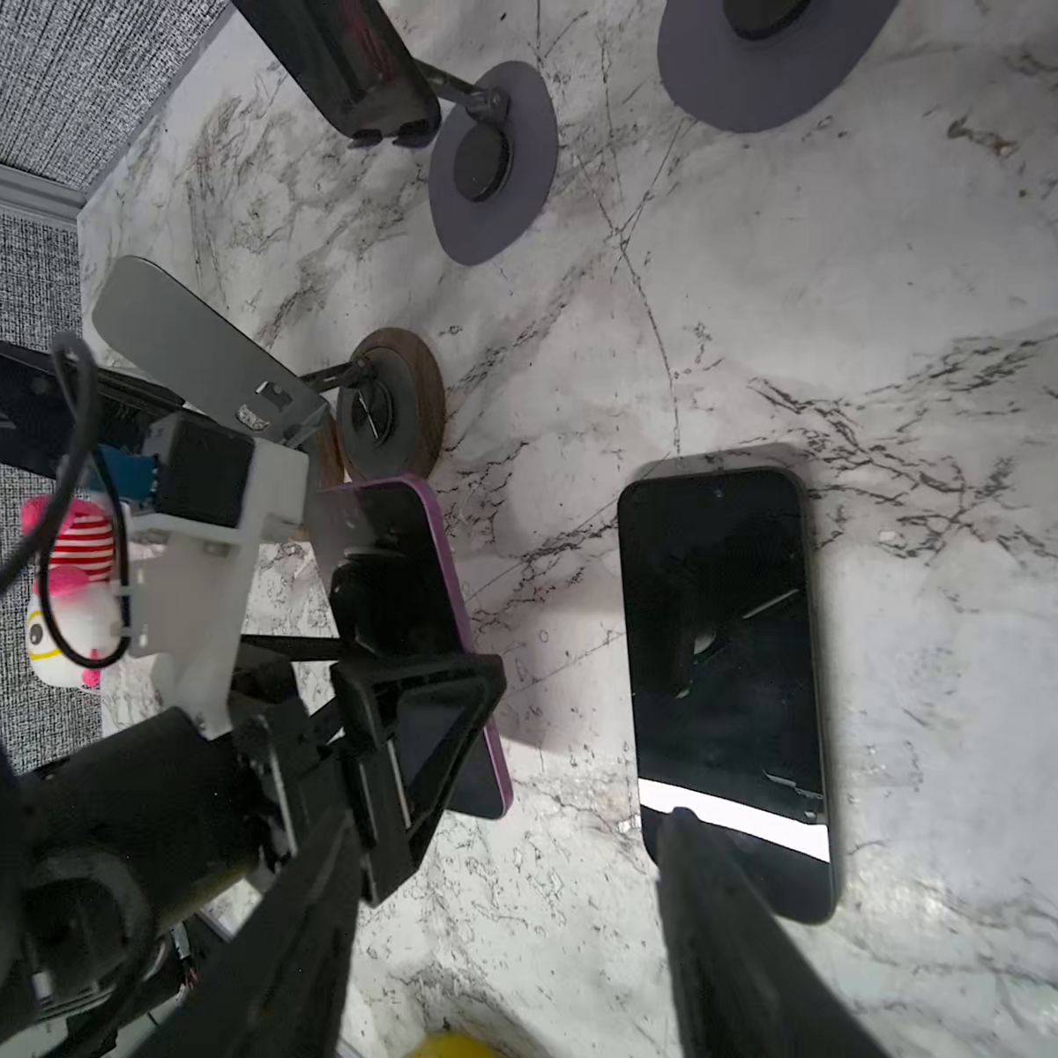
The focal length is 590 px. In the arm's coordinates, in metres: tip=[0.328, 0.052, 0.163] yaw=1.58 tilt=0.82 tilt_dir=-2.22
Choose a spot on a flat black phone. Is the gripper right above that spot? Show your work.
Flat black phone: pixel (724, 659)
Where the gripper would land: (763, 664)
Error right in the image ≈ -0.013 m
Error up in the image ≈ -0.001 m
Image right, in the arm's axes = (cos(yaw), sin(yaw)) = (cos(1.58), sin(1.58)) = (-0.009, 1.000)
Image up, in the arm's axes = (-sin(yaw), cos(yaw)) = (-1.000, -0.009)
Move = error right × image right + error up × image up = -0.013 × (-0.009, 1.000) + (-0.001) × (-1.000, -0.009) = (0.001, -0.013) m
Target = tip + move = (0.328, 0.052) + (0.001, -0.013) = (0.329, 0.039) m
Length of the move = √(0.001² + (-0.013)²) = 0.013 m
Lined up (within 0.02 m)? 0.013 < 0.02, so yes
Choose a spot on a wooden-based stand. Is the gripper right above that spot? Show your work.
Wooden-based stand: pixel (393, 412)
Where the gripper would land: (763, 664)
Error right in the image ≈ -0.194 m
Error up in the image ≈ 0.100 m
Image right, in the arm's axes = (cos(yaw), sin(yaw)) = (cos(1.58), sin(1.58)) = (-0.009, 1.000)
Image up, in the arm's axes = (-sin(yaw), cos(yaw)) = (-1.000, -0.009)
Move = error right × image right + error up × image up = -0.194 × (-0.009, 1.000) + 0.100 × (-1.000, -0.009) = (-0.098, -0.195) m
Target = tip + move = (0.328, 0.052) + (-0.098, -0.195) = (0.230, -0.143) m
Length of the move = √((-0.098)² + (-0.195)²) = 0.218 m
Lined up (within 0.02 m)? 0.218 ≥ 0.02, so no
